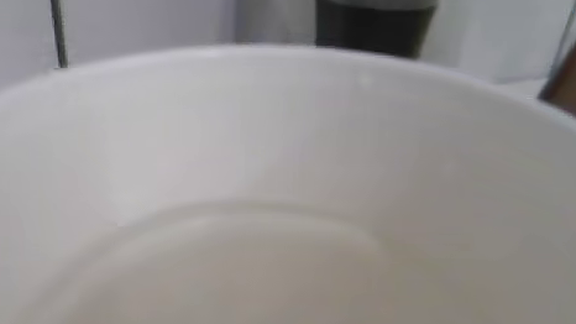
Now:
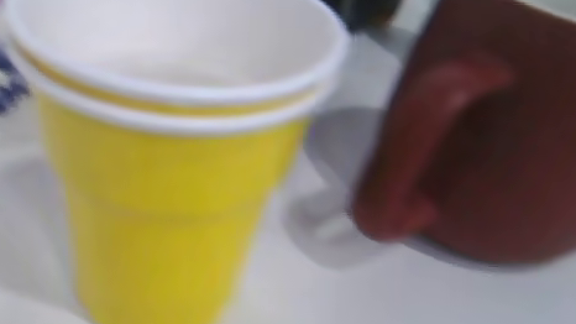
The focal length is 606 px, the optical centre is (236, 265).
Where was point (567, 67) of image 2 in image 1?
out of view
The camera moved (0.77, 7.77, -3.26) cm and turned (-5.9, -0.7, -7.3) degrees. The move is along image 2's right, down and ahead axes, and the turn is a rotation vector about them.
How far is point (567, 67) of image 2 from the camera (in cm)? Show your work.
In image 1: out of view, so can't triangulate
Depth by eye: about 15.9 cm
